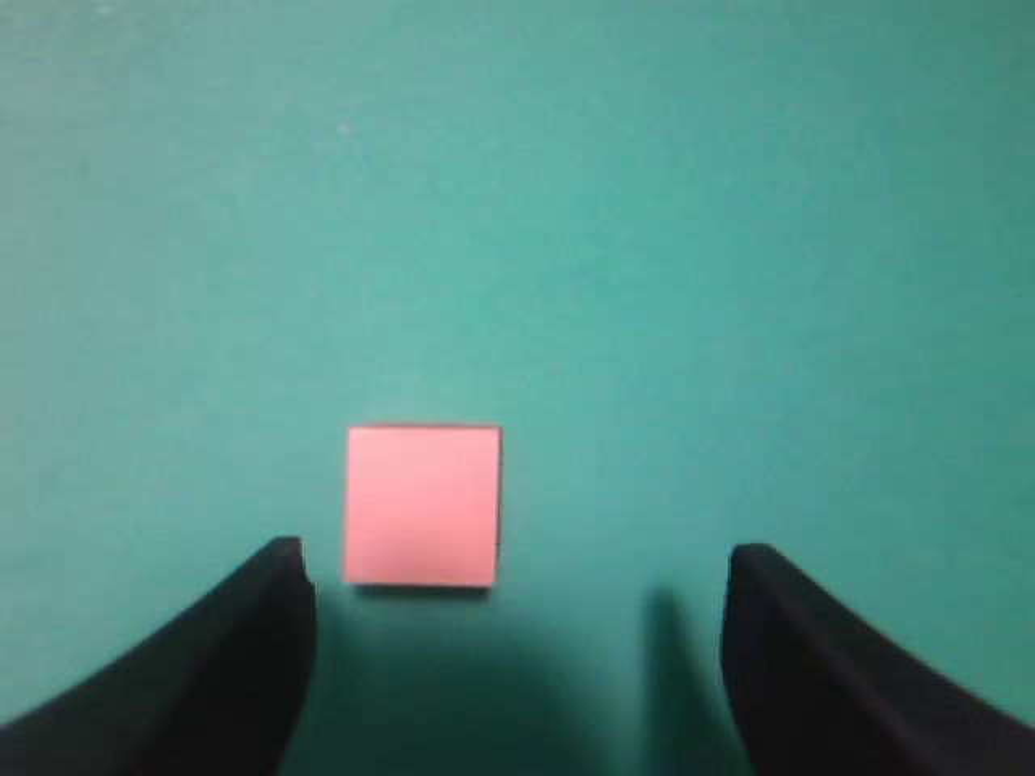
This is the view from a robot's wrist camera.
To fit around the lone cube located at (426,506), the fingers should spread 0.03 m.
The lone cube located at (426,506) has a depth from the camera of 0.16 m.
